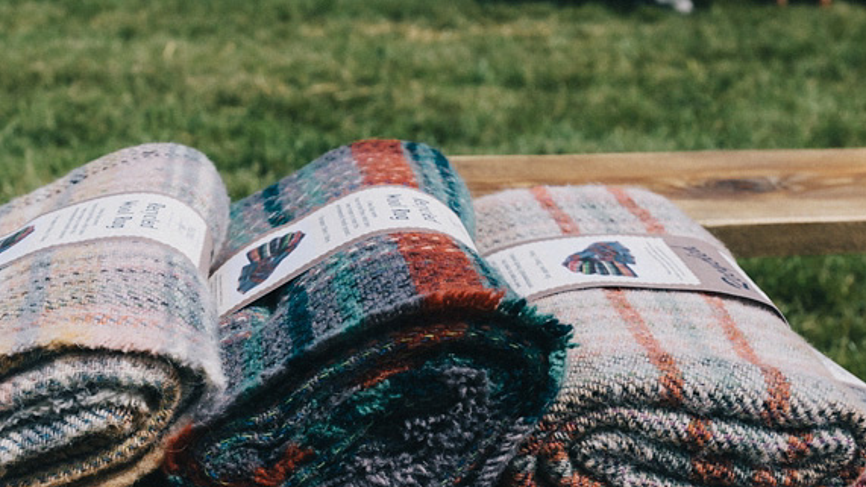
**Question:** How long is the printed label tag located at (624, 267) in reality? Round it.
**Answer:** It comes to about 21cm.

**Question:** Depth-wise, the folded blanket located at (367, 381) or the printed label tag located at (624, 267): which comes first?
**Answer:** The folded blanket is nearer the lens.

